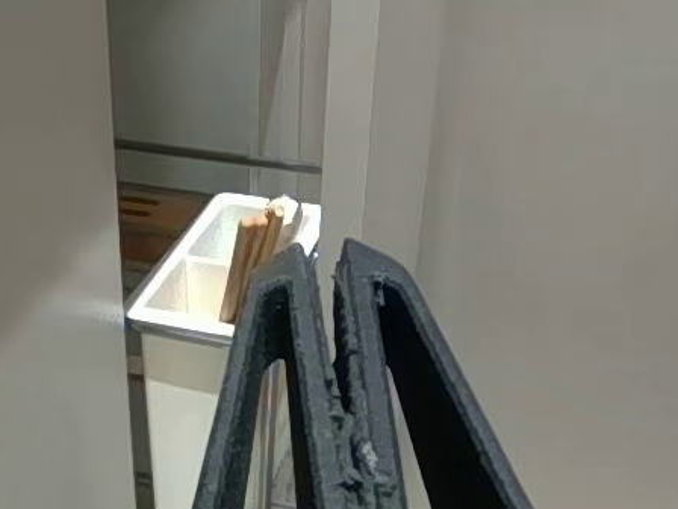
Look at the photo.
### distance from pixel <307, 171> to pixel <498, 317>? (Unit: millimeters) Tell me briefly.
The vector from pixel <307, 171> to pixel <498, 317> has a length of 206 mm.

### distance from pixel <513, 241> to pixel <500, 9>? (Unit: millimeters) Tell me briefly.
The vector from pixel <513, 241> to pixel <500, 9> has a length of 184 mm.

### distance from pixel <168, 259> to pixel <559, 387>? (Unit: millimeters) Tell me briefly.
The vector from pixel <168, 259> to pixel <559, 387> has a length of 430 mm.

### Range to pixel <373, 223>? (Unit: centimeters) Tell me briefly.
Pixel <373, 223> is at a depth of 46.2 cm.

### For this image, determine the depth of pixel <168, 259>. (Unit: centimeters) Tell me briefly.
Pixel <168, 259> appears at a camera distance of 55.8 cm.

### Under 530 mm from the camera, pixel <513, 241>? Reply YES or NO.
NO

